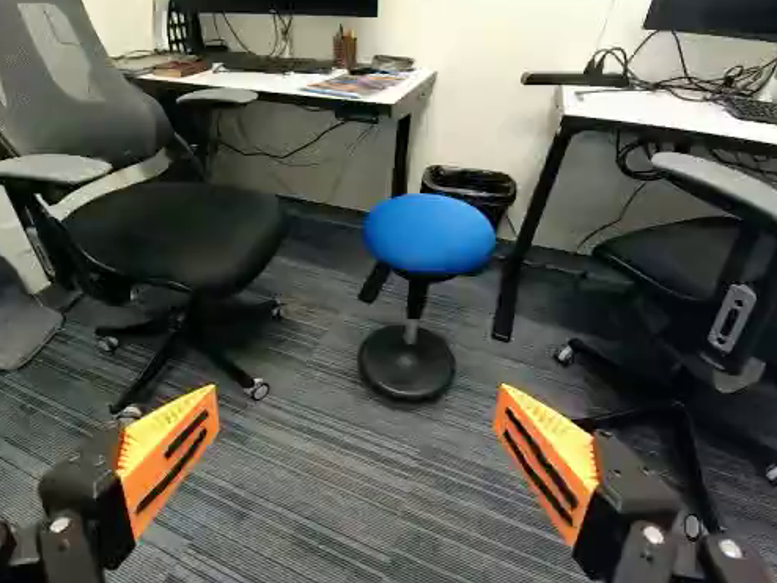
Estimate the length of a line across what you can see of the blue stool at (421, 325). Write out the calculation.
Actual size ≈ 59.3 cm
Endpoints: (415, 401), (433, 195)
Size in the image = √((433 - 415)² + (401 - 195)²) = 207 px
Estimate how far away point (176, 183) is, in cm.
111.9
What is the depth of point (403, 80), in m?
1.299
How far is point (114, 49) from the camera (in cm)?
145.3
